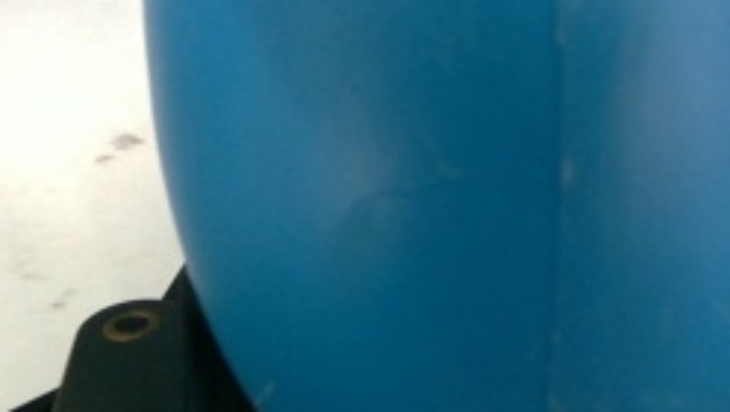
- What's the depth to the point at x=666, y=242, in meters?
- About 0.052 m.
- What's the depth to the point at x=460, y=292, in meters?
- About 0.055 m.
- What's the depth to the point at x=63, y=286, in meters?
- About 0.210 m.
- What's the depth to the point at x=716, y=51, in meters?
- About 0.048 m.
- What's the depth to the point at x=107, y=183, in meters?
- About 0.225 m.
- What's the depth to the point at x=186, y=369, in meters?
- About 0.072 m.
